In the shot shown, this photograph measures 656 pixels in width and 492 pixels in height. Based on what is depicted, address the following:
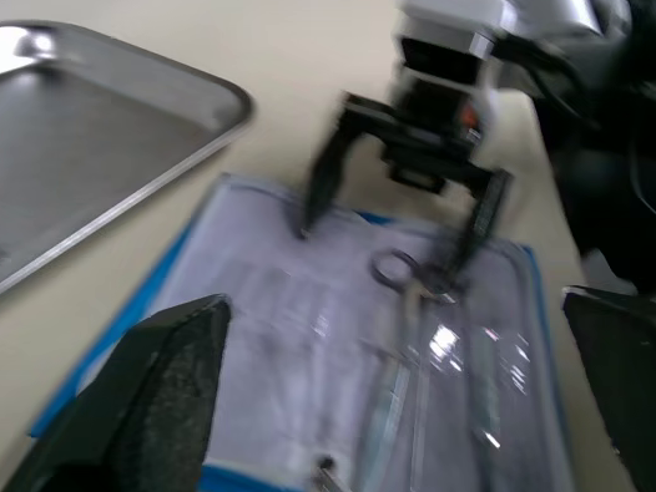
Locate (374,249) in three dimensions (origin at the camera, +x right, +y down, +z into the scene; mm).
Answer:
(25, 2, 257)

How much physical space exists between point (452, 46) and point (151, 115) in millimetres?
230

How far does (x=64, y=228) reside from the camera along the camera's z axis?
0.246 m

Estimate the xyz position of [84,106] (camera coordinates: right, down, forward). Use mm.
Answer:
(-173, -100, 358)

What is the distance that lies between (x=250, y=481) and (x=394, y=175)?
0.189 metres

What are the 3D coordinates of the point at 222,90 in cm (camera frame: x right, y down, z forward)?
(-7.2, -10.8, 34.5)

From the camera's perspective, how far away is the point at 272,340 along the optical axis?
0.195 m

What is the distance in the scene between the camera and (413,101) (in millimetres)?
253

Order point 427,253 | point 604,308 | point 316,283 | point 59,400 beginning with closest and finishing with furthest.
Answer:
point 604,308, point 59,400, point 316,283, point 427,253

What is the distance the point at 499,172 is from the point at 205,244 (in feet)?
0.520

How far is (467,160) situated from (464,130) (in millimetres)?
16

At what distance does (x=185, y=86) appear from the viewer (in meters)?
0.355

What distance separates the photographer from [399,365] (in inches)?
7.99

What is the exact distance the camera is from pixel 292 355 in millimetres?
193

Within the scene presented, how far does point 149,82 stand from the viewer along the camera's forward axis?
0.366m

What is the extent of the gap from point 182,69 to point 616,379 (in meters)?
0.346

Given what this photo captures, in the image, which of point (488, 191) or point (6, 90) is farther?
point (6, 90)

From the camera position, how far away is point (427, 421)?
0.185 metres

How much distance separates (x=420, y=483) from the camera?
16.7 centimetres

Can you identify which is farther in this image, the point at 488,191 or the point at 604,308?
the point at 488,191

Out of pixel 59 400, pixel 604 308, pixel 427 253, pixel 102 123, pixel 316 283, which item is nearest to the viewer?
pixel 604 308

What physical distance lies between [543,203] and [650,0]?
130 millimetres

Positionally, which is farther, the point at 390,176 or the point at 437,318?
the point at 390,176
